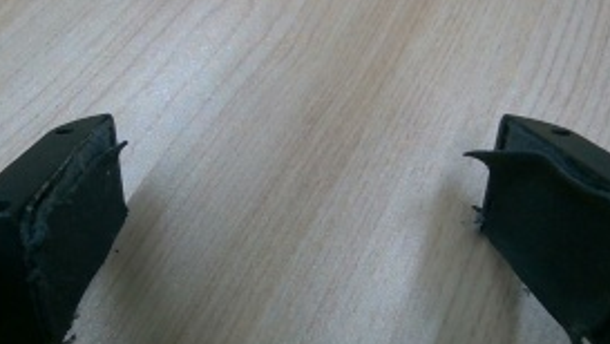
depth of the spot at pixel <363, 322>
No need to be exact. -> 10 centimetres.
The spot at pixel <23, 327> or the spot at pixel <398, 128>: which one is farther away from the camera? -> The spot at pixel <398, 128>.
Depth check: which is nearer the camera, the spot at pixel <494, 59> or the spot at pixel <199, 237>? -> The spot at pixel <199, 237>.
